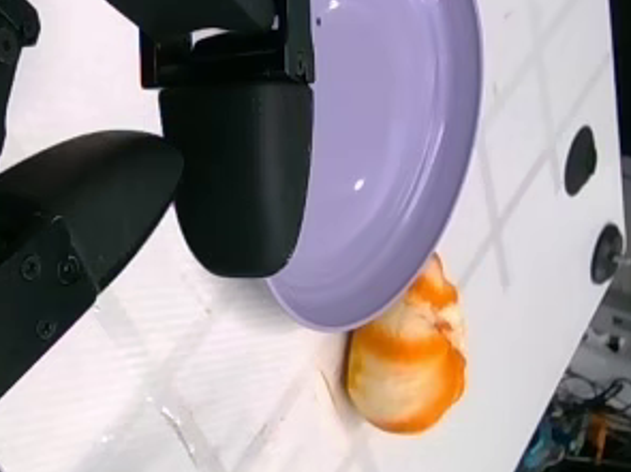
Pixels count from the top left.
Find the real distance, not the image one, between the plate at (401, 97) and point (394, 11). Answer in inches. Digits only. Answer: 2.0
Depth reading at point (341, 259) in inches? Digits only. Answer: 17.7
Compute the depth of the plate at (401, 97) in camera coordinates. Answer in inches. Digits only. Answer: 18.0
How far does point (294, 381) lie from the point of view of this shot in inches? Digits only. Answer: 17.7
Depth estimate for point (390, 152), please. Answer in inches. Digits only. Answer: 18.3
